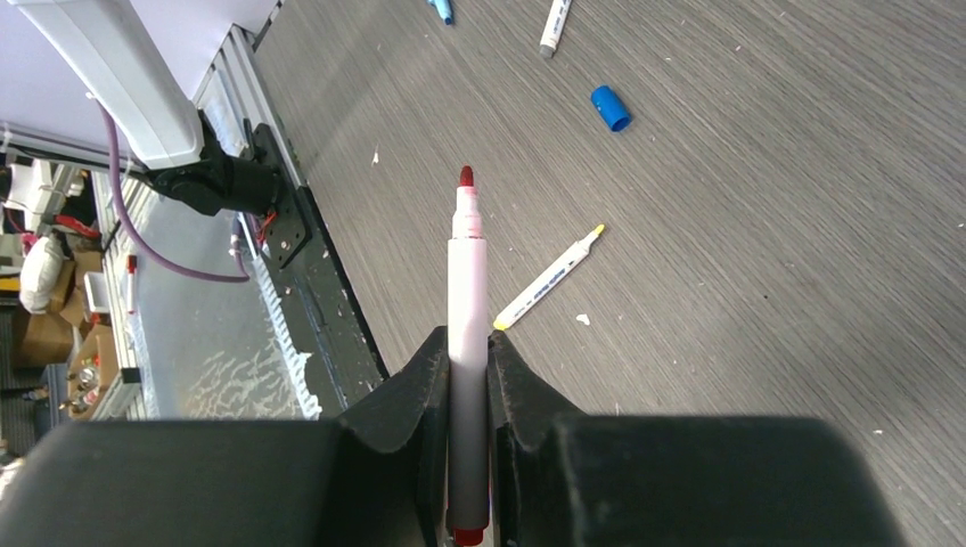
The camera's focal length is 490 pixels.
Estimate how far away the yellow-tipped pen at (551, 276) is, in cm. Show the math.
Actual size ≈ 11.3 cm
Endpoints: (495, 329), (604, 227)
Apparent size = √((604 − 495)² + (329 − 227)²) = 149 px
Distance from the camera = focal length × actual size / apparent size = 490 × 11.3 / 149 = 37.2 cm
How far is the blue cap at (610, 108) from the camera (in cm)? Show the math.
Actual size ≈ 3.5 cm
Endpoints: (596, 88), (624, 128)
Apparent size = √((624 − 596)² + (128 − 88)²) = 49 px
Distance from the camera = focal length × actual size / apparent size = 490 × 3.5 / 49 = 35.0 cm
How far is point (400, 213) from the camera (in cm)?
47.4
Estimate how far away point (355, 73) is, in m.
0.537
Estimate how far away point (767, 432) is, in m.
0.033
